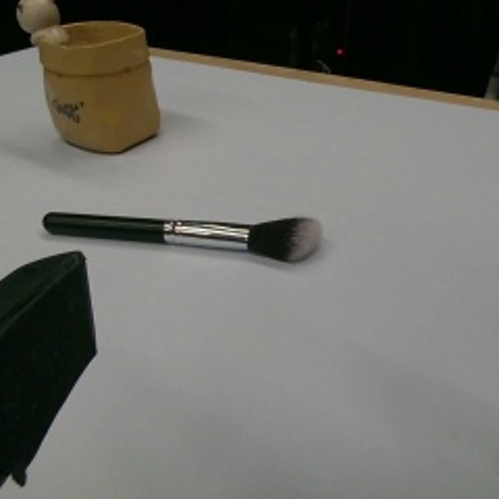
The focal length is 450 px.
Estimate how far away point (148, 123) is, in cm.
34.2
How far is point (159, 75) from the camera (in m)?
0.49
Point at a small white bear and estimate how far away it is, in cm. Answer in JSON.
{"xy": [44, 36], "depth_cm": 30.4}
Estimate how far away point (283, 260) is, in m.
0.23
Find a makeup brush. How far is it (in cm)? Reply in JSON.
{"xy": [281, 240], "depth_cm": 21.9}
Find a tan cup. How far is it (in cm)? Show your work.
Position in the image: (100, 92)
Edge pixels: (46, 96), (150, 77)
Apparent span = sqrt((150 - 46)^2 + (96 - 77)^2) = 106 px
True span: about 7.7 cm
Distance = focal length * true span / apparent span = 450 * 7.7 / 106 = 32.7 cm
